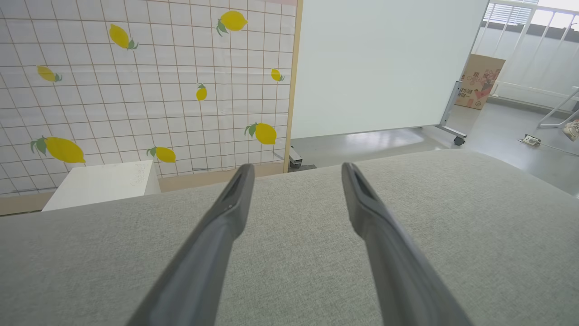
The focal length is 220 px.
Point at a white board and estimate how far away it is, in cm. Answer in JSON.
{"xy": [384, 68], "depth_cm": 109.0}
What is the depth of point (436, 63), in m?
1.210
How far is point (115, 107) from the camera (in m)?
0.595
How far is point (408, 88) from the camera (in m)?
1.221
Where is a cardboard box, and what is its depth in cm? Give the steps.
Position in the image: (479, 82)
Edge pixels: (469, 107), (488, 56)
Size in pixels = √((488 − 469)² + (107 − 56)²) = 54 px
Physical size ≈ 49.8 cm
Distance = focal length × physical size / size in pixels = 220 × 49.8 / 54 = 202.9 cm
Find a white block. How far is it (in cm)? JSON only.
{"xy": [104, 184], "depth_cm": 58.3}
